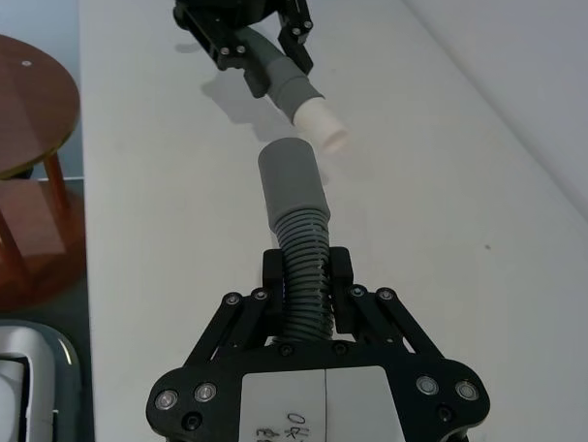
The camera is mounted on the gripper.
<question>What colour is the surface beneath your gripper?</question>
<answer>White or pale grey</answer>
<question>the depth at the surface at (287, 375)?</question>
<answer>11.4 cm</answer>
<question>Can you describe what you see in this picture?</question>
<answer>Your black gripper holds a grey ribbed hose with a smooth end, while another black gripper opposite holds a grey piece with a white tip, above a pale surface.</answer>
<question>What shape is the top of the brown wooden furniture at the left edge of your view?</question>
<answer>Round</answer>
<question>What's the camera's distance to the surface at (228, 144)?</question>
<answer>40.0 cm</answer>
